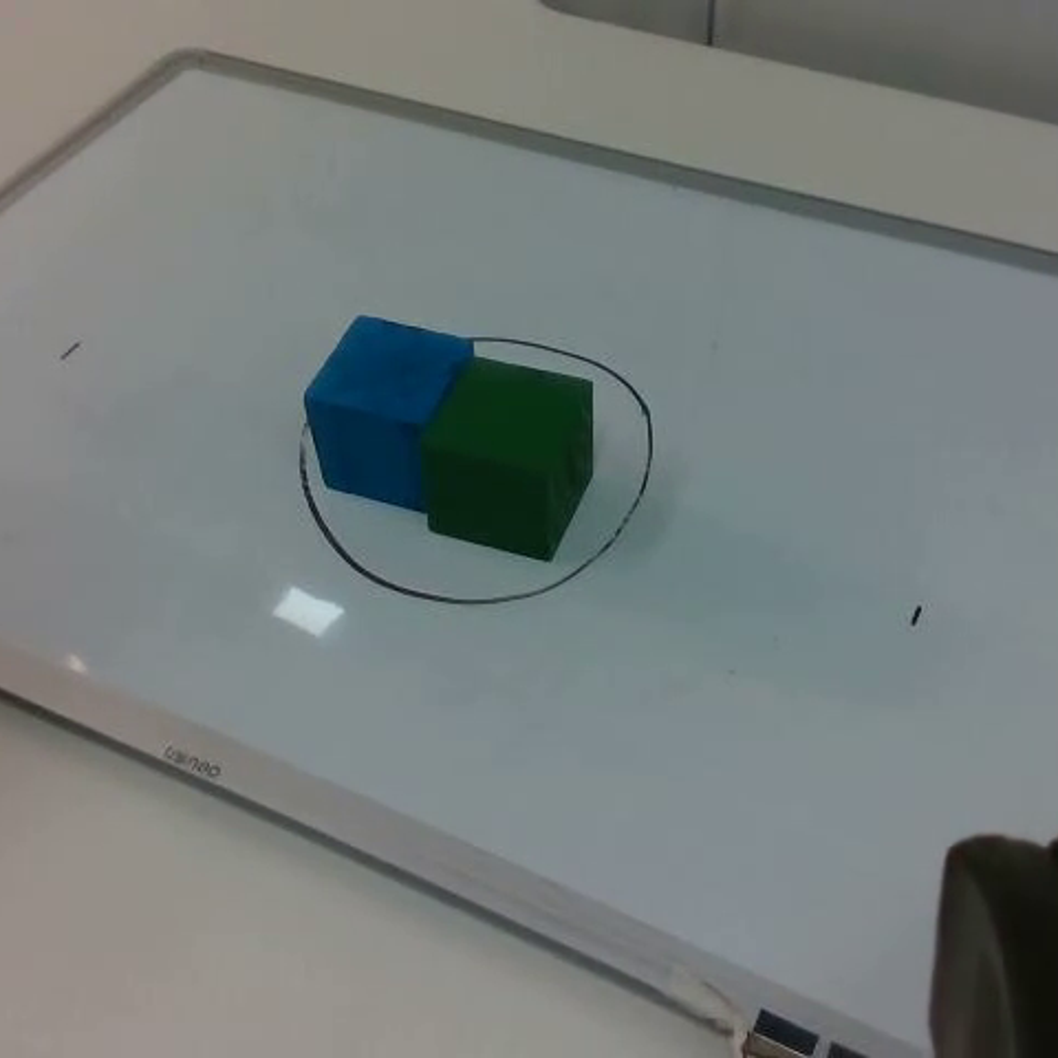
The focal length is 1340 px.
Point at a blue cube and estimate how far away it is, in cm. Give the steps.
Pixel: (384, 402)
Edge pixels: (350, 492), (405, 327)
Apparent size = √((405 − 350)² + (492 − 327)²) = 174 px
Physical size ≈ 6.6 cm
Depth = focal length × physical size / apparent size = 1340 × 6.6 / 174 = 50.8 cm
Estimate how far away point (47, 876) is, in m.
0.424
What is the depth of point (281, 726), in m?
0.452
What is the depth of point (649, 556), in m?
0.494
